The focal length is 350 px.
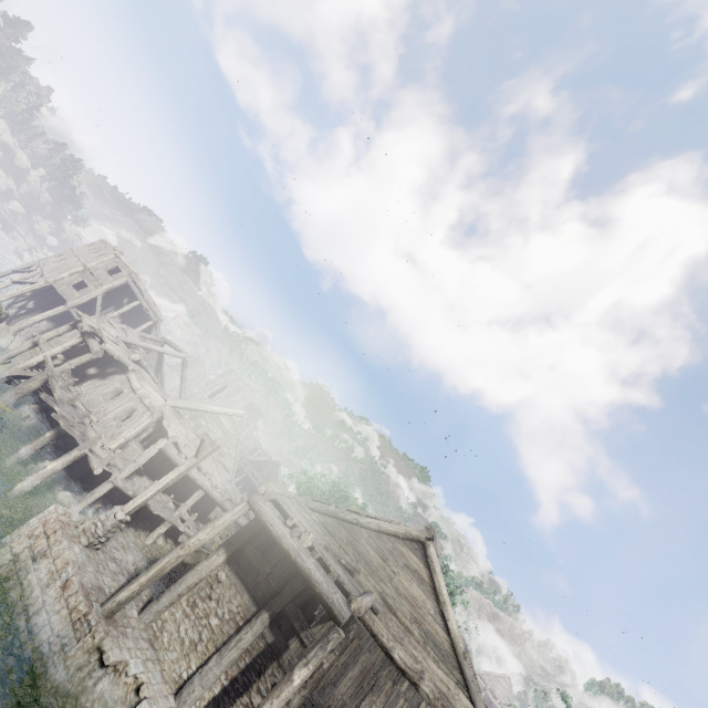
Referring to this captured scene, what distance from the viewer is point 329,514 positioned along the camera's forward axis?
43.3 feet

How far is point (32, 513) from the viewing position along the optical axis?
42.5ft

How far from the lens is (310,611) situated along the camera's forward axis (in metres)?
15.0

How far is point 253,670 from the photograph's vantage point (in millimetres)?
10445

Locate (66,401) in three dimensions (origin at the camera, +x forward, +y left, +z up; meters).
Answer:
(16.45, 13.34, -2.19)

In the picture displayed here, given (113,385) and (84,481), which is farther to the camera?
(113,385)

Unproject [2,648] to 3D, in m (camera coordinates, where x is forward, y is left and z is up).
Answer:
(8.15, 8.08, -6.79)

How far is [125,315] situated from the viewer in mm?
34344

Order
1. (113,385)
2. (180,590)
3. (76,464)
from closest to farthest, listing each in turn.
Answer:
(180,590), (76,464), (113,385)

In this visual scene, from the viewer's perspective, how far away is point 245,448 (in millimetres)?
64938

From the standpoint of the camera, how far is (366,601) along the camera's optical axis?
386 inches

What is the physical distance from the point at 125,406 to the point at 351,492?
2307 centimetres

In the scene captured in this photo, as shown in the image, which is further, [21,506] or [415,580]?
[21,506]

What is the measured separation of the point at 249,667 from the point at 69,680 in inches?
176

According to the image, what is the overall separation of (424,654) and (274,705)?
458cm

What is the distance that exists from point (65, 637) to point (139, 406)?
11386 millimetres

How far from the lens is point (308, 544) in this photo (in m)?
10.6

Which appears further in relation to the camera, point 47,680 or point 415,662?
point 415,662

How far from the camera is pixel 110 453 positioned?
16.6 metres

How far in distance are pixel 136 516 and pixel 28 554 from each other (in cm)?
1011

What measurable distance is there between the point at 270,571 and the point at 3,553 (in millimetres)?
7641

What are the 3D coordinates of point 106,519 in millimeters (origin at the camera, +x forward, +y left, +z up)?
(11586, 8092, -5413)

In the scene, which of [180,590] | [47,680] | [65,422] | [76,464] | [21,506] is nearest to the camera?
[47,680]
